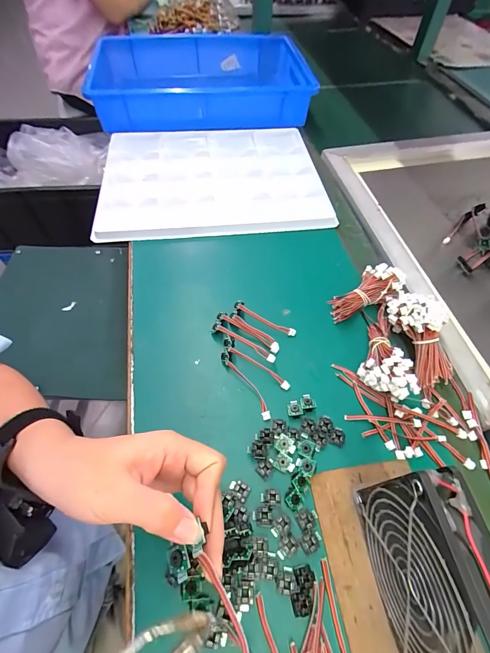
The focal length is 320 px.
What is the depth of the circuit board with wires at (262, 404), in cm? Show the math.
Edges: (222, 352), (270, 419)
Real span ≈ 8.8 cm
Span in the image = sqrt((270 - 222)^2 + (419 - 352)^2) = 82 px
Distance = focal length * real span / span in the image = 320 * 8.8 / 82 = 34.3 cm
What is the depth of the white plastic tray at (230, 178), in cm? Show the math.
Edges: (92, 223), (335, 211)
Real span ≈ 41.9 cm
Span in the image = sqrt((335 - 92)^2 + (223 - 211)^2) = 243 px
Distance = focal length * real span / span in the image = 320 * 41.9 / 243 = 55.2 cm
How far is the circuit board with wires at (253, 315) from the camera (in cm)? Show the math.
Edges: (235, 303), (295, 335)
Real span ≈ 8.2 cm
Span in the image = sqrt((295 - 235)^2 + (335 - 303)^2) = 68 px
Distance = focal length * real span / span in the image = 320 * 8.2 / 68 = 38.6 cm
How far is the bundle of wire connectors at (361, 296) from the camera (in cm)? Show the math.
Edges: (330, 314), (400, 270)
Real span ≈ 10.2 cm
Span in the image = sqrt((400 - 330)^2 + (314 - 270)^2) = 83 px
Distance = focal length * real span / span in the image = 320 * 10.2 / 83 = 39.3 cm
